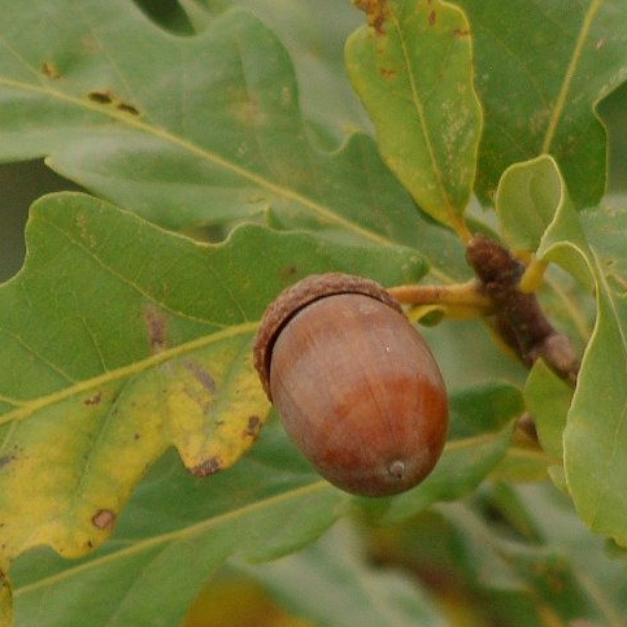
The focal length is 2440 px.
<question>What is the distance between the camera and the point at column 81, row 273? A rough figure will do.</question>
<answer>25 cm.</answer>
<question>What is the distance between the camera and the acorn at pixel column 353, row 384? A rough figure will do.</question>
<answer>23 cm.</answer>
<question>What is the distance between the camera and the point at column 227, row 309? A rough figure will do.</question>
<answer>26 cm.</answer>
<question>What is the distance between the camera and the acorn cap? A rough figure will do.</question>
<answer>25 cm.</answer>
